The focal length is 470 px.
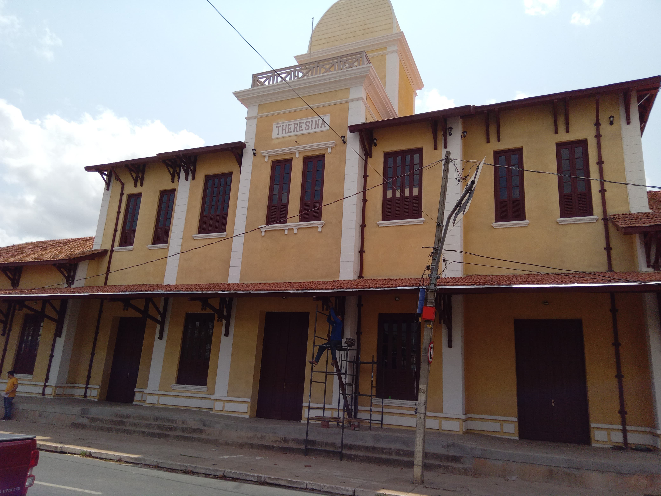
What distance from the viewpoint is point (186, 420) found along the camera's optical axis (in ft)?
40.4

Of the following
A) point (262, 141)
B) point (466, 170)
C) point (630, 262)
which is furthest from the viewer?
point (262, 141)

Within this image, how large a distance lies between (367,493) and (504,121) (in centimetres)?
986

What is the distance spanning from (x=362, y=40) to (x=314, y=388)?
1302 centimetres

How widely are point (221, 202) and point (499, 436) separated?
10.8 m

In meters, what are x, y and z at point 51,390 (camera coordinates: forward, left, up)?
(16.00, 9.48, -4.85)

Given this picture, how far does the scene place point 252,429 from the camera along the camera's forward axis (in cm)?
1156

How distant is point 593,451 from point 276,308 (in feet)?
28.0

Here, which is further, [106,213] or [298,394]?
[106,213]

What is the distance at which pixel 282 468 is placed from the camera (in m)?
9.09

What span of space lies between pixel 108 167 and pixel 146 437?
10.6m

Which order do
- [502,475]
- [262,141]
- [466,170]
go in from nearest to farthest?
1. [502,475]
2. [466,170]
3. [262,141]

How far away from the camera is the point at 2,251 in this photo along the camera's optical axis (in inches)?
806

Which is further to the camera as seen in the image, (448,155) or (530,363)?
(530,363)

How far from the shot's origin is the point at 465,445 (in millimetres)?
9414

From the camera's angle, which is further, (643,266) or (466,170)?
(466,170)

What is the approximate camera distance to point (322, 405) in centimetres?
1254

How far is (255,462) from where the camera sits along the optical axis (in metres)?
9.65

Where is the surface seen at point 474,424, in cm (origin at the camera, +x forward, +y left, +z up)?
(1135, -348, -424)

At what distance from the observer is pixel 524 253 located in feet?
38.4

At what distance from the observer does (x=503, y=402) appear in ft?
36.9

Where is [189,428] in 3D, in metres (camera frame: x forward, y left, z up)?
(12.23, 3.66, -4.67)

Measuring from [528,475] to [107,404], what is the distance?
1269cm
